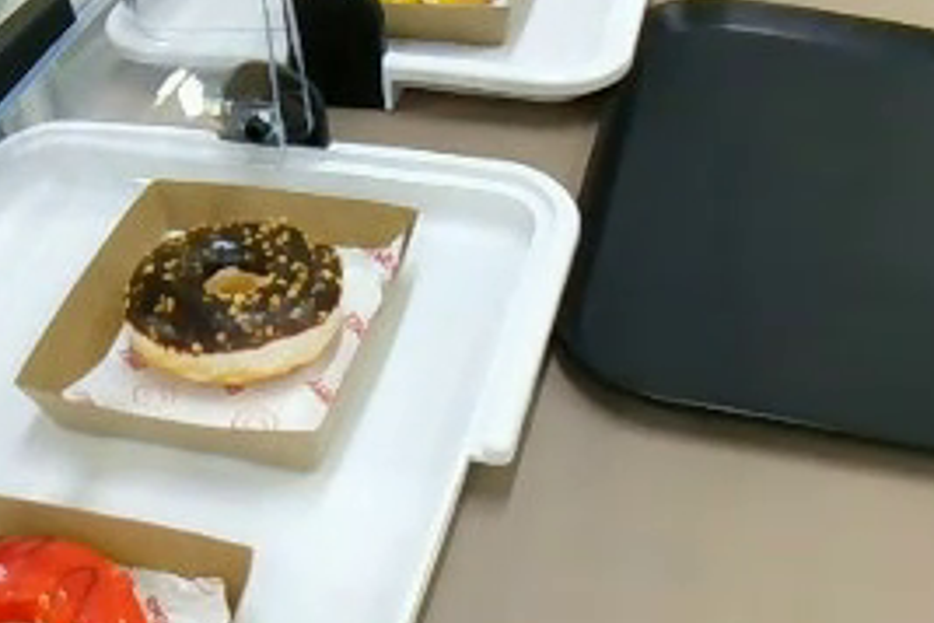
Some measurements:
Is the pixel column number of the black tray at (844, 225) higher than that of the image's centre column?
Yes

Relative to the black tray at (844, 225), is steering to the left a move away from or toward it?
Away from

